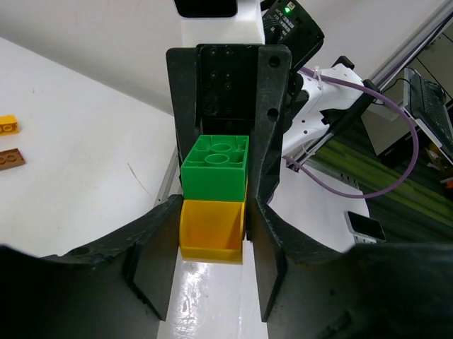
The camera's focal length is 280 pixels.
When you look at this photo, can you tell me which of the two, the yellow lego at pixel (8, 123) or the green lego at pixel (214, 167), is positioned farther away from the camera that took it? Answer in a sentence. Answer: Comparing the yellow lego at pixel (8, 123) with the green lego at pixel (214, 167), the object at greater depth is the yellow lego.
